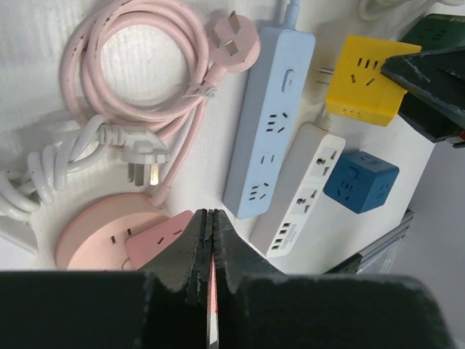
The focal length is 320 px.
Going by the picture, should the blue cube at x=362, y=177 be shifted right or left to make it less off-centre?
left

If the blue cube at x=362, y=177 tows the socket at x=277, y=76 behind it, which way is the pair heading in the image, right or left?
right

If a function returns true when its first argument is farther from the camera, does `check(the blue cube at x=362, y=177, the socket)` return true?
yes

